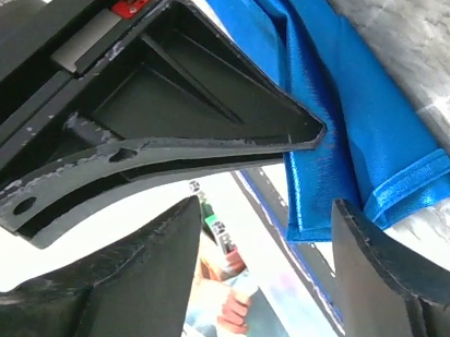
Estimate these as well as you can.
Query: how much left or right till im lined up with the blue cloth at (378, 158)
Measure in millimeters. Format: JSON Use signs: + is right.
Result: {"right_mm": 43}
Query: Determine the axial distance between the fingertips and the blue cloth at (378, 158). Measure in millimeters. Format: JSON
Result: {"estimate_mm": 24}
